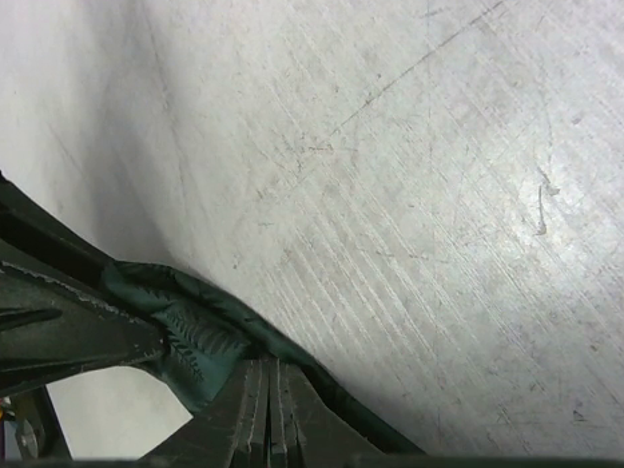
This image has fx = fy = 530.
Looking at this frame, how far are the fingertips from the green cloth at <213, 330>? 2.4 cm
